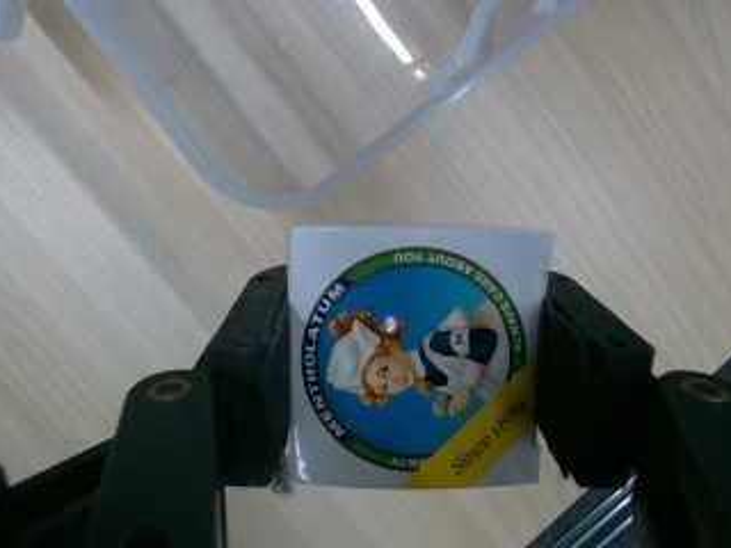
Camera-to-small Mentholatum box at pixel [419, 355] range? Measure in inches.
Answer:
3.4
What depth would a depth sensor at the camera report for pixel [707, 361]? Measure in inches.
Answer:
12.8
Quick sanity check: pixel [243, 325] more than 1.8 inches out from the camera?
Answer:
yes
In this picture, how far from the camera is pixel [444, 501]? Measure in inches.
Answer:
11.7
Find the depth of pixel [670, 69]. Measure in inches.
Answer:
12.1
